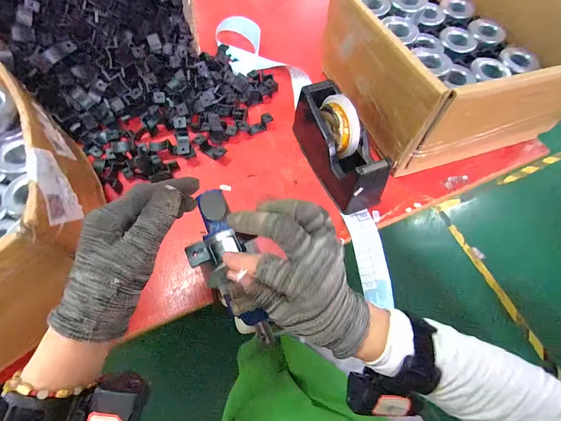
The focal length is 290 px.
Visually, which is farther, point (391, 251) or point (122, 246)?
point (391, 251)

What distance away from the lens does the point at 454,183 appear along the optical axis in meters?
0.484

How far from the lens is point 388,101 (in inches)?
16.86

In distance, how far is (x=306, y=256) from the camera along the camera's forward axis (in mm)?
227

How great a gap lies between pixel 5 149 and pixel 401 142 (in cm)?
53.7

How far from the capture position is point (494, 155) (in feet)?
1.713

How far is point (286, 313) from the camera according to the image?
9.39 inches

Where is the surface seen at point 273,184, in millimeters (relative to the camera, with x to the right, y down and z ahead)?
(-12, -43, 484)

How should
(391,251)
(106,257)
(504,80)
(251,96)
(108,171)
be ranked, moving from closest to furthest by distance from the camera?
1. (106,257)
2. (504,80)
3. (108,171)
4. (251,96)
5. (391,251)

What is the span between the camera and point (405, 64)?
0.375m

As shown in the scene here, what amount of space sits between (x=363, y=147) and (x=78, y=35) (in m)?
0.510

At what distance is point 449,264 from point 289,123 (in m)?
1.161

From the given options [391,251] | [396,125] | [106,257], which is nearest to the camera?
[106,257]

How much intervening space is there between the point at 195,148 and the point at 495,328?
1.380 metres

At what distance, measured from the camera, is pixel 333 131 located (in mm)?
429

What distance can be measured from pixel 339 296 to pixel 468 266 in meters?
1.315

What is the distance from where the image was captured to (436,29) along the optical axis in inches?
19.87

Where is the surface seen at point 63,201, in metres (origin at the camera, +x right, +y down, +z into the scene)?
(-0.228, -0.009, 0.303)

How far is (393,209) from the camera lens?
0.463 m

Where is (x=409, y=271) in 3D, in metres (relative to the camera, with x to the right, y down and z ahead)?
(0.632, 0.299, 1.412)

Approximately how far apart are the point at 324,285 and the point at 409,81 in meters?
0.304

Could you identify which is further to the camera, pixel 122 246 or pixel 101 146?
pixel 101 146
